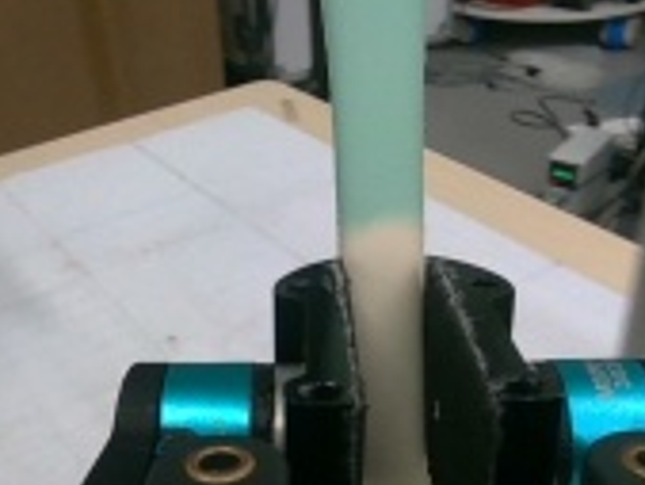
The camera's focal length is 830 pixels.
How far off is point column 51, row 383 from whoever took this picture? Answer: 47.9 cm
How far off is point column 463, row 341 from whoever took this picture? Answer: 8.7 cm
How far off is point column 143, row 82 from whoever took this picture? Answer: 218.5 cm
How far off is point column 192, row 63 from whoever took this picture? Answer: 226.0 cm
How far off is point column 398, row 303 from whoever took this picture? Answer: 11.2 cm
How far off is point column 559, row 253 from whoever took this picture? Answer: 58.2 cm
